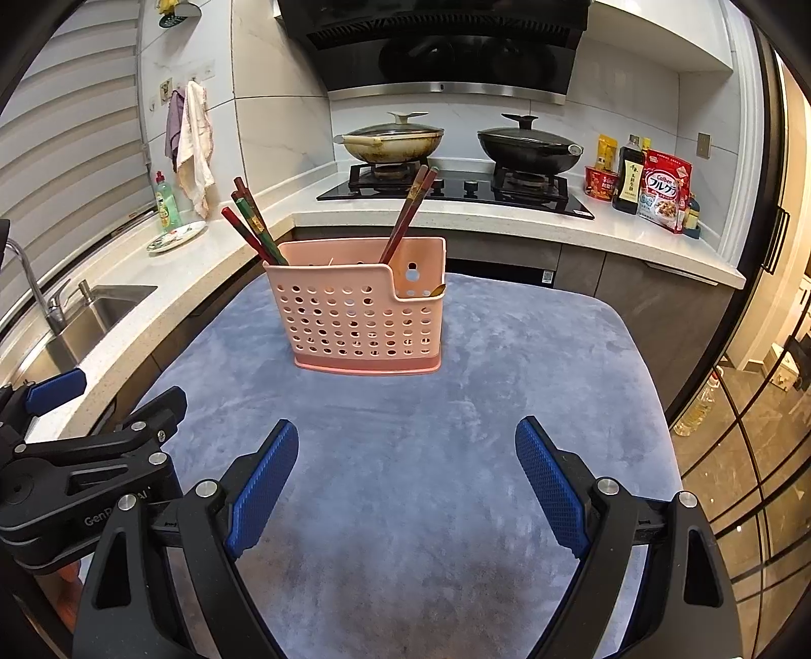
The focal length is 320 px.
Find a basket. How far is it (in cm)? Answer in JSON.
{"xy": [356, 314], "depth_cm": 31.8}
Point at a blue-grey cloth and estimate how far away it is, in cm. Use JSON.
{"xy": [406, 539], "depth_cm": 22.7}
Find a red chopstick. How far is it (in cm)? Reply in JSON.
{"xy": [229, 214], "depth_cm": 23.3}
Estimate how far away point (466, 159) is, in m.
1.05
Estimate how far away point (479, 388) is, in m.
0.35
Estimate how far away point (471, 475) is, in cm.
27.0
